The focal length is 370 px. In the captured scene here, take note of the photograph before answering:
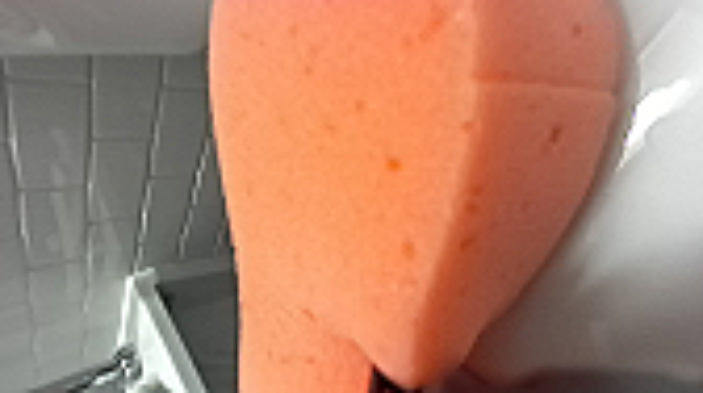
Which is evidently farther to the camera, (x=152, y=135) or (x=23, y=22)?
(x=152, y=135)

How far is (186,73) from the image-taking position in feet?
1.685

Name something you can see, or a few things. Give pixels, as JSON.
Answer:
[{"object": "white lid", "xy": [629, 261]}, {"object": "sponge", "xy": [399, 190]}]

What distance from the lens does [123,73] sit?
0.468 meters

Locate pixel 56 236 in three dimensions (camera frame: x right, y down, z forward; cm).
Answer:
(-44.4, 5.7, 56.5)

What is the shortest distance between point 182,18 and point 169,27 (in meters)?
0.013

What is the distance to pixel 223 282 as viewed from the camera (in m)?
0.862

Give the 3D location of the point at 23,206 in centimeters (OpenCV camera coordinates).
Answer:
(-44.3, 1.0, 50.4)

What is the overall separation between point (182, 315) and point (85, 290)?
21.8 centimetres

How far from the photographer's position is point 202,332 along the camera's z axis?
836 mm

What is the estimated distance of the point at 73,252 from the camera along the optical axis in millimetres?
604

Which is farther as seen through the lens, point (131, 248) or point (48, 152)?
point (131, 248)

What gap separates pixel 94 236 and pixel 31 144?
0.198 metres

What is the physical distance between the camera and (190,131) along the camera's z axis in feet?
1.904

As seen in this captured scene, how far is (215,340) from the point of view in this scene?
82.9 cm

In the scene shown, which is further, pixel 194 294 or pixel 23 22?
pixel 194 294

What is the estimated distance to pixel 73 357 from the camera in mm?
775

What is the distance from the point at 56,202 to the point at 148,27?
0.390 meters
